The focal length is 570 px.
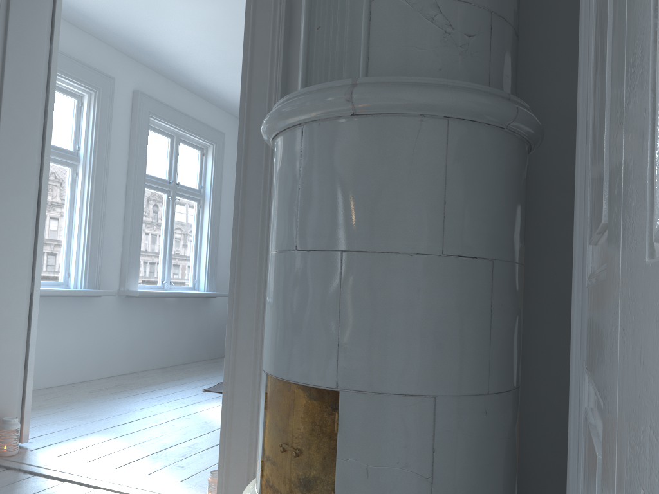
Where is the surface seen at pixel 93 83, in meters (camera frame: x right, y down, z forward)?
(-1.89, -1.39, 4.58)

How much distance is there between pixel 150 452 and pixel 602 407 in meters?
2.70

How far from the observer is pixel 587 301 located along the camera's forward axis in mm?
798

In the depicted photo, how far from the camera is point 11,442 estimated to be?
263cm

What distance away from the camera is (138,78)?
5153 mm

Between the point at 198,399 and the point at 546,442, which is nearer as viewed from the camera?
the point at 546,442

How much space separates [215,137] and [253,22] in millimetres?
4229

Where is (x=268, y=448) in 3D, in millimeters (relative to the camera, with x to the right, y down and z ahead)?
(-156, 484, 1447)

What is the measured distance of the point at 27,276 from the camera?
282 centimetres

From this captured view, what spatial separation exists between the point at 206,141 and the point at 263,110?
13.8 ft

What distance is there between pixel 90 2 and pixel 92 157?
117cm

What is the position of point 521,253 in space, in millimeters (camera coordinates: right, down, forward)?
(488, -9, 1449)

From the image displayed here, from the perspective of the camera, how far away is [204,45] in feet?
15.5

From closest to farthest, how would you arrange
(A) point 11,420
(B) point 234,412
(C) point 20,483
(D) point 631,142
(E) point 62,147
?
(D) point 631,142
(B) point 234,412
(C) point 20,483
(A) point 11,420
(E) point 62,147

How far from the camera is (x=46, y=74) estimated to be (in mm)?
2891

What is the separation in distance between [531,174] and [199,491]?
1.76 m

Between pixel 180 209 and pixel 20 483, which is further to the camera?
pixel 180 209

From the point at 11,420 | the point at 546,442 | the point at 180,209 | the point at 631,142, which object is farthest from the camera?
the point at 180,209

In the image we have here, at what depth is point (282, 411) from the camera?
1.40 m

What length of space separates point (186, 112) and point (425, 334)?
513cm

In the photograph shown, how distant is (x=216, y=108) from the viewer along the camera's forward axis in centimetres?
634

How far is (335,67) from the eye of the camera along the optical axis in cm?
156

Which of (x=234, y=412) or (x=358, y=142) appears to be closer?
(x=358, y=142)
